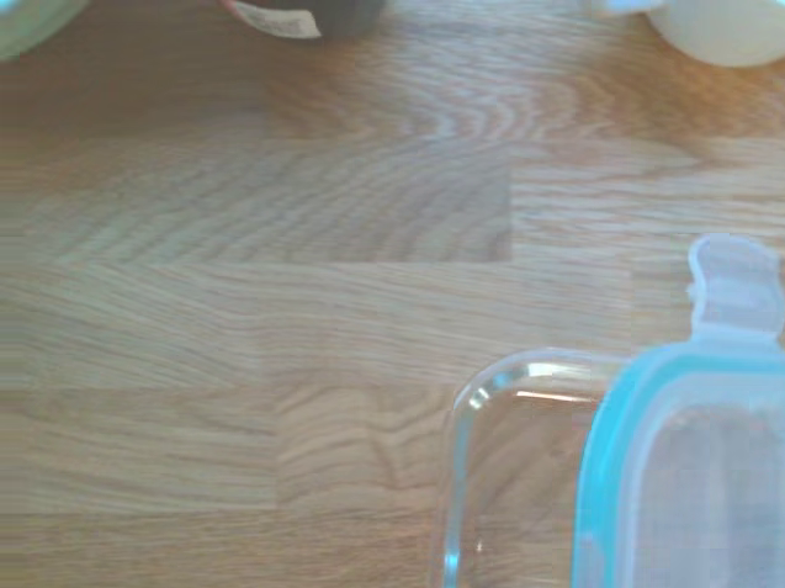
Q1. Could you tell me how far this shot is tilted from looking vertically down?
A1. 1 degree.

